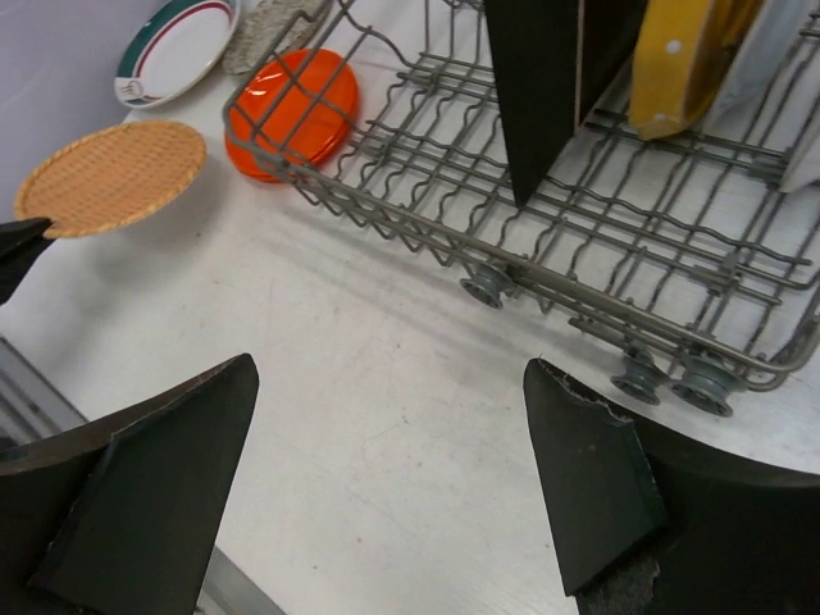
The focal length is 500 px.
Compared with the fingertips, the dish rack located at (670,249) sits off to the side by 0.18 meters to the right.
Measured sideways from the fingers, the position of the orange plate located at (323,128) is 0.08 meters to the left.
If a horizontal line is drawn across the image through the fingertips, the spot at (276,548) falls below it.
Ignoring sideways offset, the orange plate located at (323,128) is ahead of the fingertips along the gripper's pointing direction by 0.35 meters.
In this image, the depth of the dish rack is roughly 0.34 meters.
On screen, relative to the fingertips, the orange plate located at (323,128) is higher.
